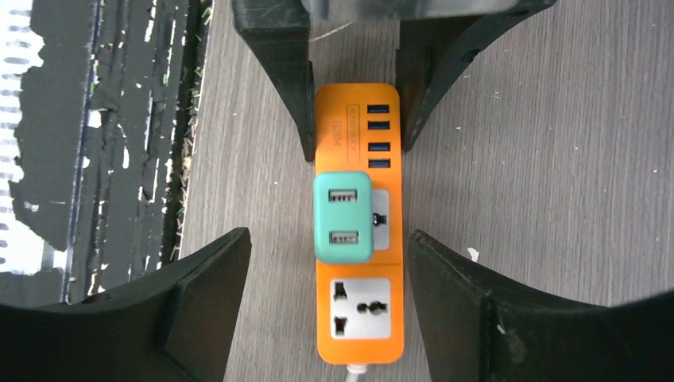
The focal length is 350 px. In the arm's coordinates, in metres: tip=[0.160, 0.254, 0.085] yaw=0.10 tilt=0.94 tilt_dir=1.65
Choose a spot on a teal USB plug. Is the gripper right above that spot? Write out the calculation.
Teal USB plug: at (342, 187)
Going straight down, the gripper lands at: (325, 236)
Offset right in the image: about 0.007 m
Offset up in the image: about 0.021 m
Image right, in the arm's axes = (cos(yaw), sin(yaw)) = (cos(0.10), sin(0.10)) = (0.995, 0.100)
Image up, in the arm's axes = (-sin(yaw), cos(yaw)) = (-0.100, 0.995)
Move = offset right * image right + offset up * image up = 0.007 * (0.995, 0.100) + 0.021 * (-0.100, 0.995) = (0.005, 0.022) m
Target = tip + move = (0.160, 0.254) + (0.005, 0.022) = (0.165, 0.276) m
Length of the move = sqrt(0.005^2 + 0.022^2) = 0.023 m
Lined up (within 0.02 m)? 0.023 >= 0.02, so no
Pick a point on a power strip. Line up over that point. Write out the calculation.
Power strip: at (358, 155)
Going straight down, the gripper lands at: (325, 236)
Offset right in the image: about 0.018 m
Offset up in the image: about 0.043 m
Image right, in the arm's axes = (cos(yaw), sin(yaw)) = (cos(0.10), sin(0.10)) = (0.995, 0.100)
Image up, in the arm's axes = (-sin(yaw), cos(yaw)) = (-0.100, 0.995)
Move = offset right * image right + offset up * image up = 0.018 * (0.995, 0.100) + 0.043 * (-0.100, 0.995) = (0.014, 0.045) m
Target = tip + move = (0.160, 0.254) + (0.014, 0.045) = (0.174, 0.299) m
Length of the move = sqrt(0.014^2 + 0.045^2) = 0.047 m
Already lined up (within 0.02 m)? 0.047 >= 0.02, so no
